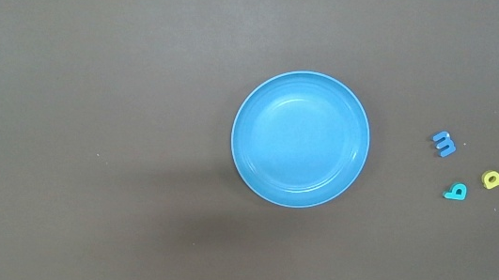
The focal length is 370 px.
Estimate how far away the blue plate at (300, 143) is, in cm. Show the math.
Physical span ≈ 19.5 cm
Opposite edges: (231, 139), (368, 139)
Span in pixels = 368 − 231 = 137 px
Depth = focal length × physical span / span in pixels = 370 × 19.5 / 137 = 52.7 cm
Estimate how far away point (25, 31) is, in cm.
51.6
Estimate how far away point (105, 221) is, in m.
0.568
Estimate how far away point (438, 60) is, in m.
0.520
